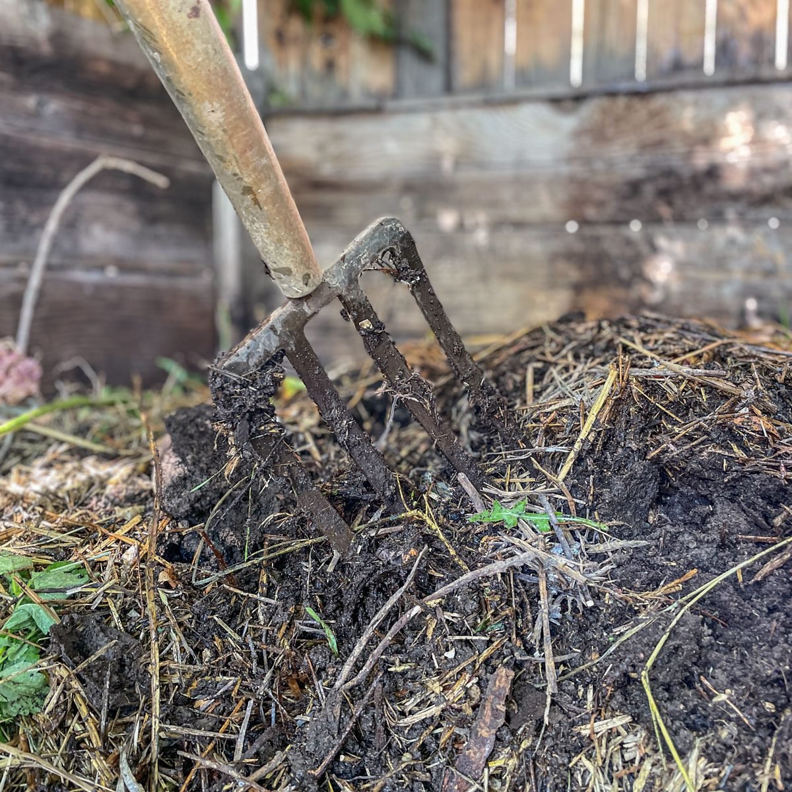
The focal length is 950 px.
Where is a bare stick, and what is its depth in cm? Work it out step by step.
Pixel: (56, 222)
Endpoints: (16, 349), (119, 158)
Size in pixels = sqrt((119 - 16)^2 + (349 - 158)^2) = 217 px
Real size: about 24.9 cm
Depth = focal length * real size / size in pixels = 950 * 24.9 / 217 = 109.0 cm
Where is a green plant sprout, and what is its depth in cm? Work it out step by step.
Pixel: (527, 516)
Endpoints: (470, 515), (605, 526)
Size in pixels = sqrt((605 - 470)^2 + (526 - 515)^2) = 135 px
Real size: about 10.2 cm
Depth = focal length * real size / size in pixels = 950 * 10.2 / 135 = 71.8 cm
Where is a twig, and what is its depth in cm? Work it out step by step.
Pixel: (432, 598)
Endpoints: (340, 689), (532, 551)
Size in pixels = sqrt((532 - 340)^2 + (689 - 551)^2) = 236 px
Real size: about 16.9 cm
Depth = focal length * real size / size in pixels = 950 * 16.9 / 236 = 68.0 cm
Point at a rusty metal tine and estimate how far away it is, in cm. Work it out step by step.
Pixel: (405, 380)
Endpoints: (345, 290), (476, 484)
Size in pixels = sqrt((476 - 345)^2 + (484 - 290)^2) = 234 px
Real size: about 18.4 cm
Depth = focal length * real size / size in pixels = 950 * 18.4 / 234 = 74.7 cm
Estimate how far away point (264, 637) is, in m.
0.695
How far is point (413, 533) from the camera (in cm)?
71.5
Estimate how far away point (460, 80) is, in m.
1.240
